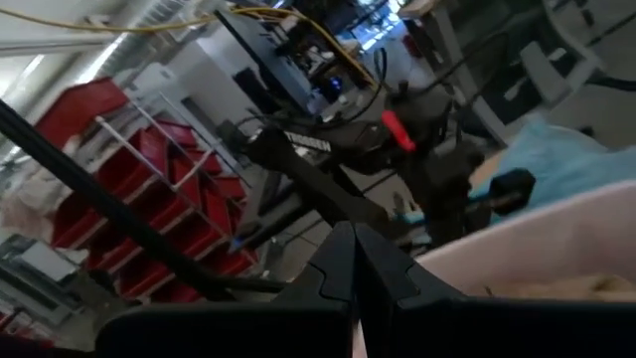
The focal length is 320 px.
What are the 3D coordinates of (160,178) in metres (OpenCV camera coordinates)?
(-1.105, -0.017, 2.221)

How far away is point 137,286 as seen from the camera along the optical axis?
255.3 cm

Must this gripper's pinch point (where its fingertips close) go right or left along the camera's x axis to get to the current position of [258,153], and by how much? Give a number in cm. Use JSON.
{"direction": "left", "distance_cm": 12.3}

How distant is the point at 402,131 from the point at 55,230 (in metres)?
2.876

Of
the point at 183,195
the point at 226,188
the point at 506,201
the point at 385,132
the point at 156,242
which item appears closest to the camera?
the point at 506,201

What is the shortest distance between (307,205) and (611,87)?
1.979 meters

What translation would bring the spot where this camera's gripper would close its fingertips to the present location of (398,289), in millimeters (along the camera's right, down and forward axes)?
(5, 3, -47)

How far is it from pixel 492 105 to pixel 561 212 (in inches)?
48.37

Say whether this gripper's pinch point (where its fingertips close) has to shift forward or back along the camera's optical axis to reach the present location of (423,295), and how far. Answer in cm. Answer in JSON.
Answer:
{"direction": "back", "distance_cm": 5.0}

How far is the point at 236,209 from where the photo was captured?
9.261 ft

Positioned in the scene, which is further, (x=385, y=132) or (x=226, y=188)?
(x=226, y=188)

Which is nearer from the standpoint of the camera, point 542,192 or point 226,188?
point 542,192

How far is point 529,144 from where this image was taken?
0.613 m

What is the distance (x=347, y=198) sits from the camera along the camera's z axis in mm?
625

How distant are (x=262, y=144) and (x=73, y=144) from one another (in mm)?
2083

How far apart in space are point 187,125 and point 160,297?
1515 millimetres

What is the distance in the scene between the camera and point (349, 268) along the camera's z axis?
7.2 cm

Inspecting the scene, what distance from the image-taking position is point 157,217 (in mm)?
2318

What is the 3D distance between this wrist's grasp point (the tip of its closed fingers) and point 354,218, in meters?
0.513

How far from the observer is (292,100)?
100.7 centimetres

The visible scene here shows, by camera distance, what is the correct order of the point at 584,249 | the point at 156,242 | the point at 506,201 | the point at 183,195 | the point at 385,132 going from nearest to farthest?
1. the point at 584,249
2. the point at 506,201
3. the point at 385,132
4. the point at 156,242
5. the point at 183,195

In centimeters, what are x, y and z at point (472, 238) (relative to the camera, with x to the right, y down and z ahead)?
(11.8, 4.4, 24.9)

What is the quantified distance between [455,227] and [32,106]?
16.706 feet

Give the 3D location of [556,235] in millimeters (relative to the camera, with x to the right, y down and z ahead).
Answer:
(173, 40, 234)

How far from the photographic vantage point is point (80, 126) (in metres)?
1.993

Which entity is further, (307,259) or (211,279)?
(307,259)

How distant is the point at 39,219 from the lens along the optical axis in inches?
91.98
